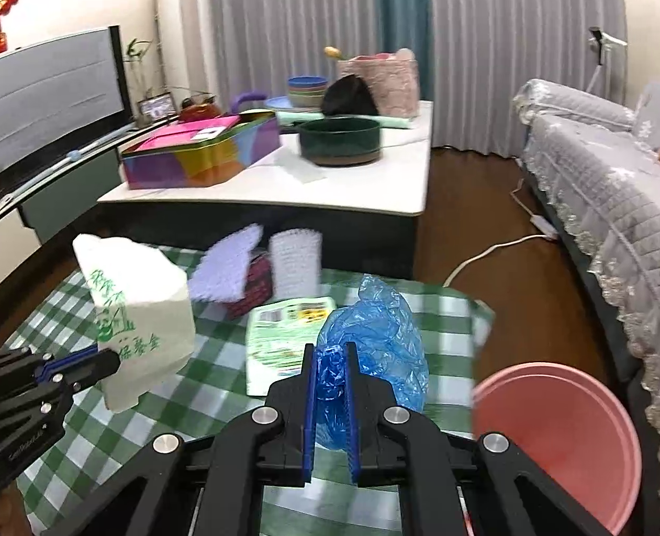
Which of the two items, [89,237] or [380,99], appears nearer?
[89,237]

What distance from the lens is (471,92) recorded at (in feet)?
5.621

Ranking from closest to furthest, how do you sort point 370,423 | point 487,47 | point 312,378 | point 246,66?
point 370,423
point 312,378
point 487,47
point 246,66

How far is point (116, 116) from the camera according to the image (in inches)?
52.00

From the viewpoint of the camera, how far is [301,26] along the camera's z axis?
5.658 feet

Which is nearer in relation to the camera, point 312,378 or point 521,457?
point 521,457

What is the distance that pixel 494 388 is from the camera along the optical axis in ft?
1.027

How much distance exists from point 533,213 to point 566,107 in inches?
24.89

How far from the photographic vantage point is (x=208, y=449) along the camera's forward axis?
68mm

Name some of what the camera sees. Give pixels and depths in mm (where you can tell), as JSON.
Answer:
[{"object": "colourful tin", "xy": [204, 153], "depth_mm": 433}, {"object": "sofa", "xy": [644, 226]}, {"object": "crumpled blue plastic bag", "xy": [377, 336], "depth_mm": 145}, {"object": "dark green bowl", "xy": [340, 140], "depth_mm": 463}]

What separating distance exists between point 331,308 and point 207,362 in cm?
15.3

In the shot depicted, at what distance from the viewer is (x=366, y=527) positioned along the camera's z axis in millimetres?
180

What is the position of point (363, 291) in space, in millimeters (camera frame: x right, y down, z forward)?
(18, 13, 176)

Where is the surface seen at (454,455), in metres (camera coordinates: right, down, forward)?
(0.031, 0.047, 0.066)

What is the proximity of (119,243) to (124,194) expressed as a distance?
0.379 m

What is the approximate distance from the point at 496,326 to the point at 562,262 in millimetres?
467

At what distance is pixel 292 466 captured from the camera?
6.3cm

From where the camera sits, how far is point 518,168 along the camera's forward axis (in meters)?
1.701
